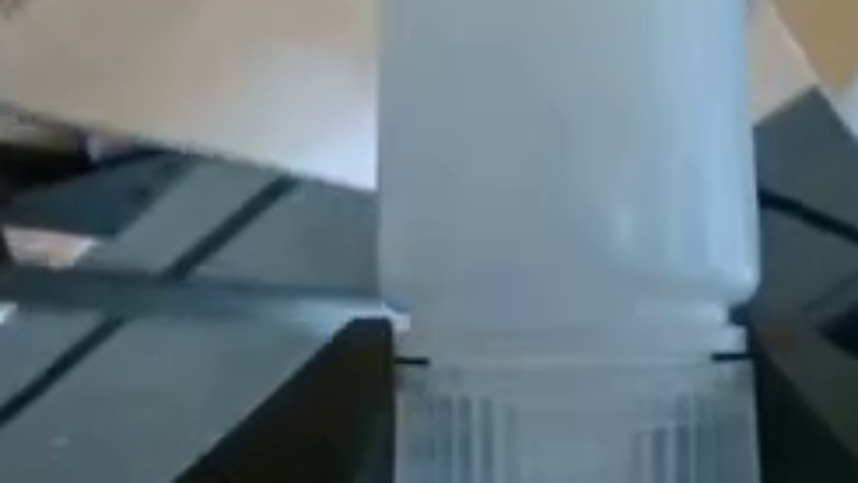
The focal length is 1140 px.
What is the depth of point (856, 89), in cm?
19.9
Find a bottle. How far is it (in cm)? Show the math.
Location: (569, 222)
Edges: (381, 204), (755, 185)
Span in the image = sqrt((755 - 381)^2 + (204 - 185)^2) = 374 px
Physical span: about 3.3 cm
Depth = focal length * physical span / span in the image = 1140 * 3.3 / 374 = 10.1 cm
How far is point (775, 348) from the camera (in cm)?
9.3
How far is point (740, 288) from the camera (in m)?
0.096
